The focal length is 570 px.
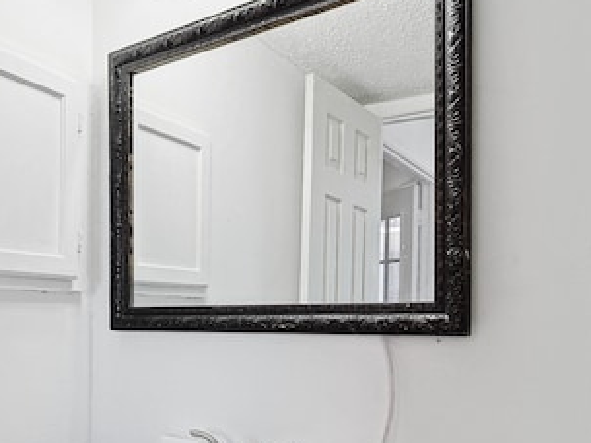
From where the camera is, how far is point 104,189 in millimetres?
1432

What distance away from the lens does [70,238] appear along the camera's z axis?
134cm

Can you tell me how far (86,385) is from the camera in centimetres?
138

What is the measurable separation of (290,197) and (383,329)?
339 mm

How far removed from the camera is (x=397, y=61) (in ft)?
3.61

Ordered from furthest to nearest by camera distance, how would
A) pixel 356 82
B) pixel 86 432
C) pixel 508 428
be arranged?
pixel 86 432
pixel 356 82
pixel 508 428

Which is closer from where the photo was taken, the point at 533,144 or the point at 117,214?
the point at 533,144

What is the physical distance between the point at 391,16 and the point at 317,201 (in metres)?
0.36

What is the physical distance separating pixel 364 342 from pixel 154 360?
1.75 feet

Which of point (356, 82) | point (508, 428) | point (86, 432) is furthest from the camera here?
point (86, 432)

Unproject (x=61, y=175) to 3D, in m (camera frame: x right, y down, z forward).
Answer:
(-0.56, -0.11, 1.33)

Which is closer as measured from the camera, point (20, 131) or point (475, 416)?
point (475, 416)

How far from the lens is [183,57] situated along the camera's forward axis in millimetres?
1345

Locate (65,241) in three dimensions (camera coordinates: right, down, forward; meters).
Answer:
(-0.56, 0.05, 1.32)

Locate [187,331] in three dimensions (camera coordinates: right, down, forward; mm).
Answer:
(-247, 251, 1244)

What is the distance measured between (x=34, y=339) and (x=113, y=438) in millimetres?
322

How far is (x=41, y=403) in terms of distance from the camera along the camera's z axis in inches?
49.4

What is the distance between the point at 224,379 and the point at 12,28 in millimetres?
924

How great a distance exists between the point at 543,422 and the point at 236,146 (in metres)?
0.80

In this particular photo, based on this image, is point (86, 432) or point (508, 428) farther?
point (86, 432)

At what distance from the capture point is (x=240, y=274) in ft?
3.99

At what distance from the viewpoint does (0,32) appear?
1261 mm

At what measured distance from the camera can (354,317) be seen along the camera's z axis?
1051 millimetres
